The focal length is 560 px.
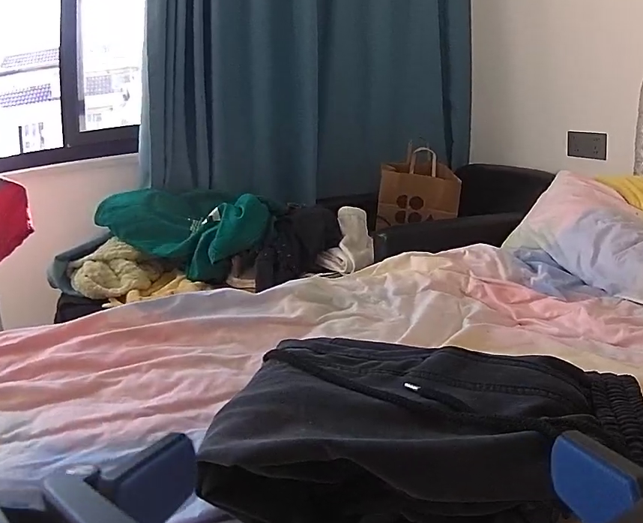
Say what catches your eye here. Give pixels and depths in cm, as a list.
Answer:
- black garment (418, 431): 40.6 cm
- paper bag (418, 187): 192.6 cm
- pastel bedspread (28, 380): 67.0 cm

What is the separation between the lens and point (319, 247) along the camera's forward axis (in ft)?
5.330

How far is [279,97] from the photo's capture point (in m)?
1.962

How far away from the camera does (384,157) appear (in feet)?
7.120

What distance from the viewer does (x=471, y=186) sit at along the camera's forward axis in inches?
79.91

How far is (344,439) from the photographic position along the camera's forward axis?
1.214ft

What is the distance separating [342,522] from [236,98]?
1.738 m

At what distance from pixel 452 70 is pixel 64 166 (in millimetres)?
1557

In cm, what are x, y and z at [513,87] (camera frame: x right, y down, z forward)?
(71.0, -66.9, 195.5)

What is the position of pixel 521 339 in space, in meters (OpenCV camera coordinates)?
(0.285, 0.109, 0.755)

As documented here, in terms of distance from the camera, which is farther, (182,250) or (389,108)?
(389,108)

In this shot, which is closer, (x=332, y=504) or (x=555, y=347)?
(x=332, y=504)

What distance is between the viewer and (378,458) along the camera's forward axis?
0.360 meters

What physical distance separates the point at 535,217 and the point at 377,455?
3.248 ft

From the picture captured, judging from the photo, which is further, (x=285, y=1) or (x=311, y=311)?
(x=285, y=1)

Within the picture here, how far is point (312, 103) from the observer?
1975 mm

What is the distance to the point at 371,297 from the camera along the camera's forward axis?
0.923 meters

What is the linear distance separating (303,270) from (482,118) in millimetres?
1104
